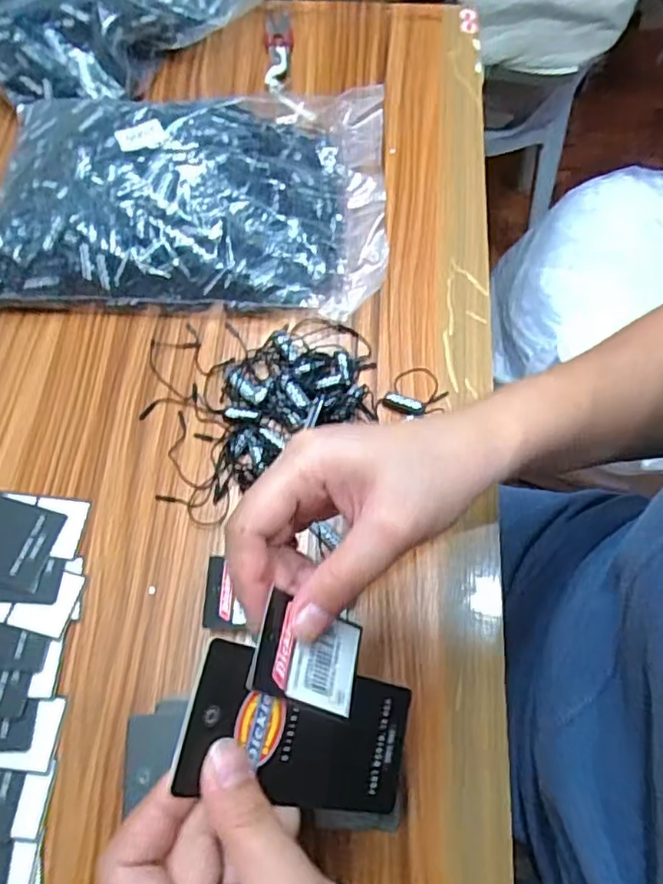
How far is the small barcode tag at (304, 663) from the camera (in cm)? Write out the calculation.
Opposite edges: (257, 642), (356, 674)
Physical size ≈ 4.0 cm
Size in pixels = √((356 - 257)² + (674 - 642)²) = 104 px
Focal length ≈ 600 px
Depth = focal length · physical size / size in pixels = 600 · 4.0 / 104 = 23.1 cm
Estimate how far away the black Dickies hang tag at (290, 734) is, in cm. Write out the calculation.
Opposite edges: (187, 716), (404, 744)
Physical size ≈ 8.2 cm
Size in pixels = √((404 - 187)² + (744 - 716)²) = 219 px
Depth = focal length · physical size / size in pixels = 600 · 8.2 / 219 = 22.5 cm
